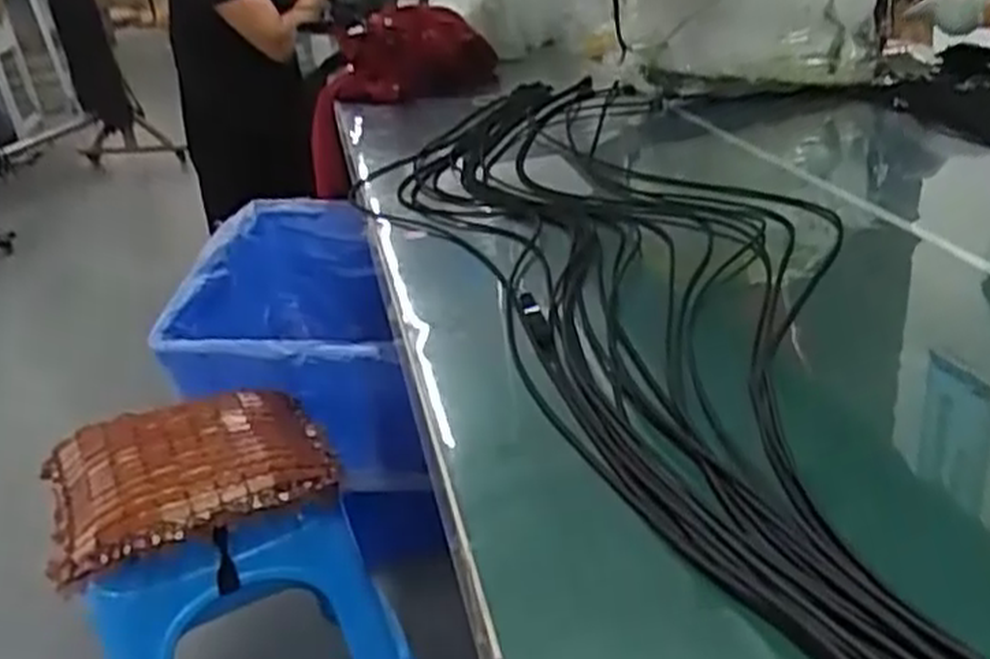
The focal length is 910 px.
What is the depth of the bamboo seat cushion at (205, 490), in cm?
104.1
